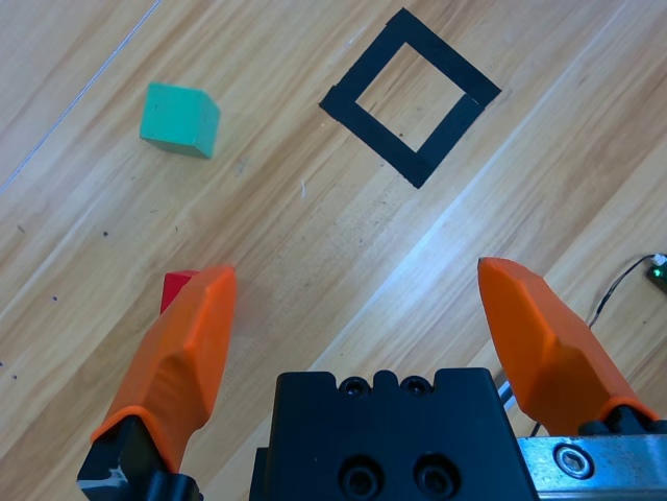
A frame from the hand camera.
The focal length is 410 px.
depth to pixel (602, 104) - 31.8 cm
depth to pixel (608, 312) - 31.8 cm
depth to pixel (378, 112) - 32.3 cm
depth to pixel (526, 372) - 10.6 cm
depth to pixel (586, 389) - 8.8 cm
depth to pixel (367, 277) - 32.3 cm
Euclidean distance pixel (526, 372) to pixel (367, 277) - 21.9 cm
